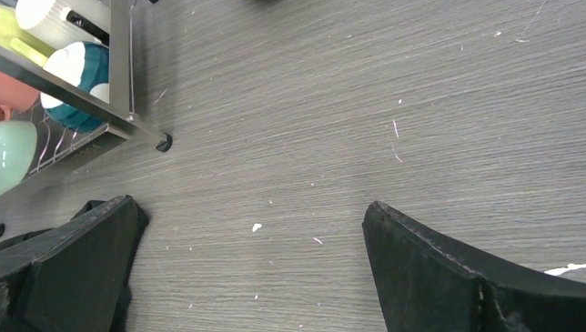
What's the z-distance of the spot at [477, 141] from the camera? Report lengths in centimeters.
30.3
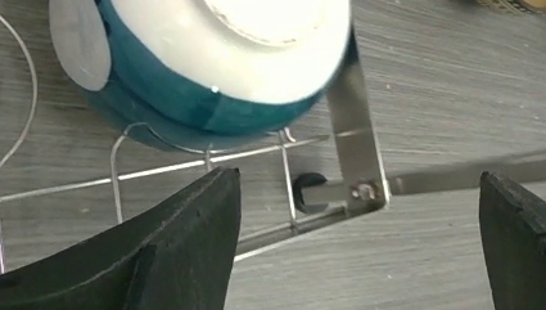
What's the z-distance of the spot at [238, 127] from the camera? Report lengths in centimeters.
19.9
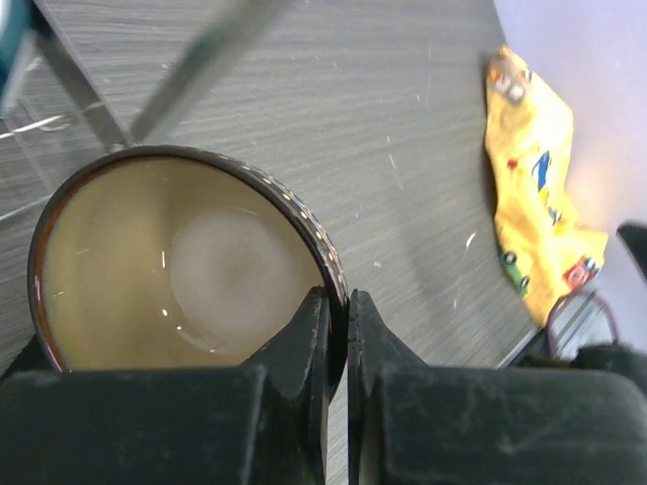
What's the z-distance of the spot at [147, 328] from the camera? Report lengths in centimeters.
17.6
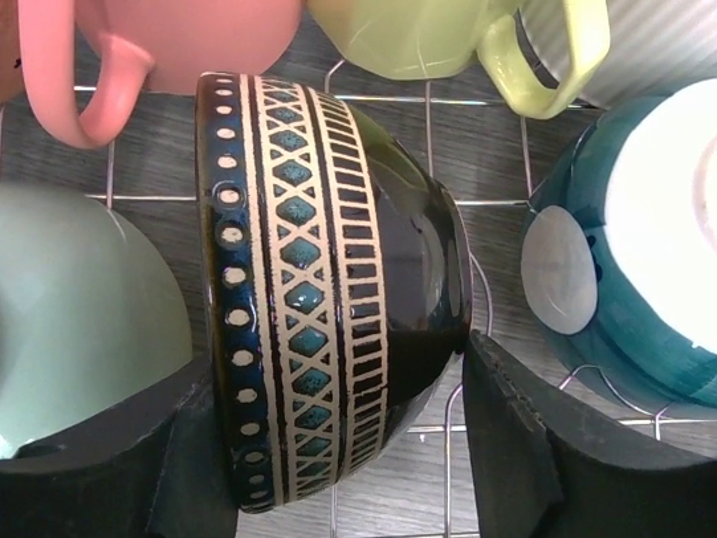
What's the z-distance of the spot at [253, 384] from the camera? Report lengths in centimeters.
10.3
